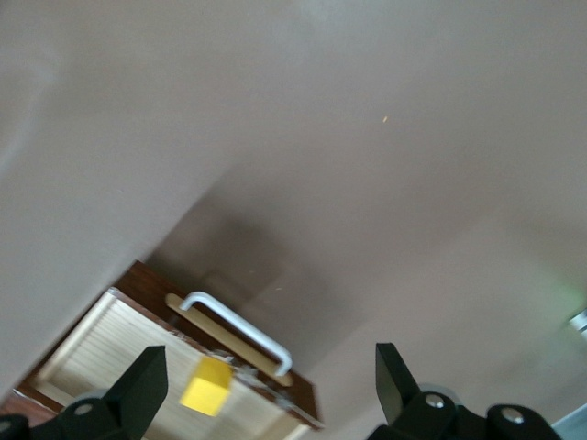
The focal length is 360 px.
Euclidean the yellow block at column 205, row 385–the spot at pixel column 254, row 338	8.5 centimetres
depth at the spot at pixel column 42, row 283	59.0 centimetres
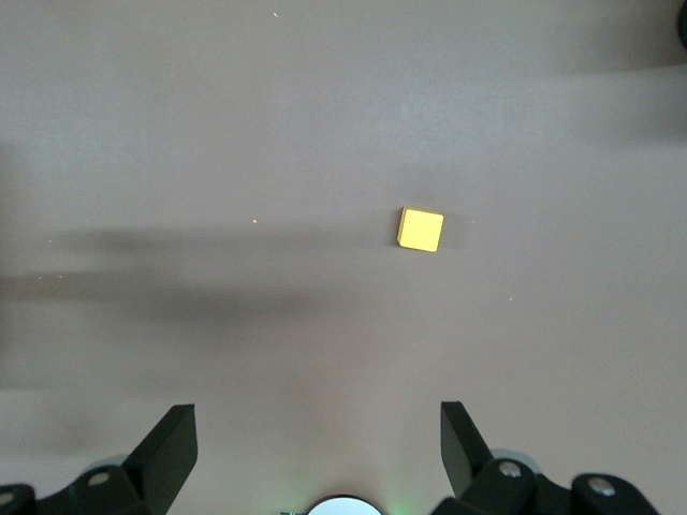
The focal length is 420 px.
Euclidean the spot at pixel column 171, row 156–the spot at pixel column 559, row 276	58.2 centimetres
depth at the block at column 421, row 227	54.8 centimetres
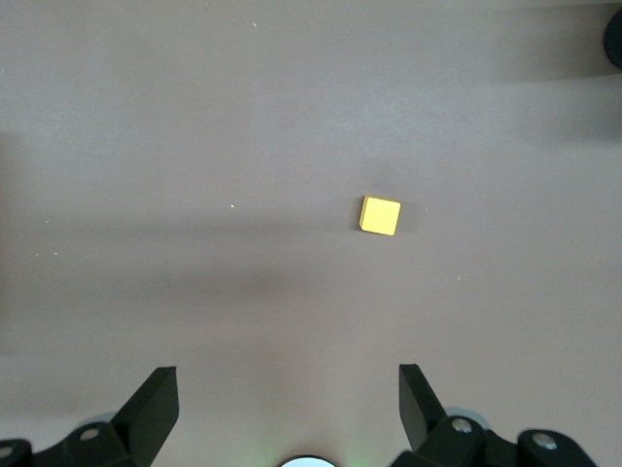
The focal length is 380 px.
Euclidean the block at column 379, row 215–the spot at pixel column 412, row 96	18.9 centimetres
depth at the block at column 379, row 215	56.1 centimetres
